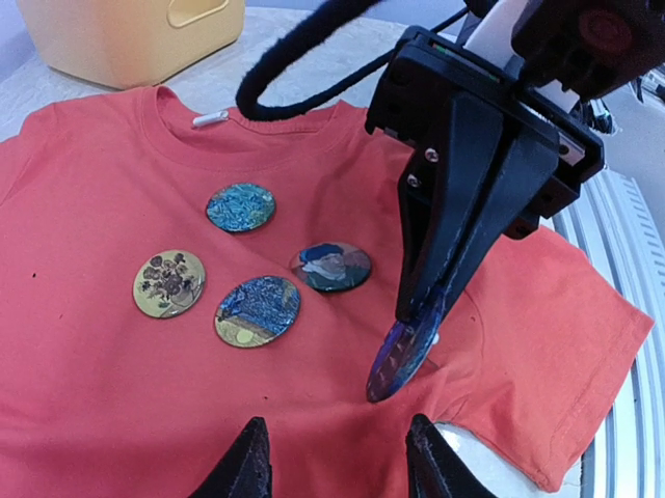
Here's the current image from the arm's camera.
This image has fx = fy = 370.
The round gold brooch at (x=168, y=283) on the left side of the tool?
yes
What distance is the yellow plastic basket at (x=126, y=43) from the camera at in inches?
10.2 inches
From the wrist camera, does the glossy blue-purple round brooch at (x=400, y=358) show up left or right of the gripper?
right
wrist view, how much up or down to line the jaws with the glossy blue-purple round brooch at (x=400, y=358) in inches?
up: 0.3 inches
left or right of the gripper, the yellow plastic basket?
left
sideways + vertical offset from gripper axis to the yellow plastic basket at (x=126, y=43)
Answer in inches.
left: 7.4 inches / up: 5.6 inches
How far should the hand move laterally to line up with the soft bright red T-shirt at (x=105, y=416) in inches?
left: 4.5 inches
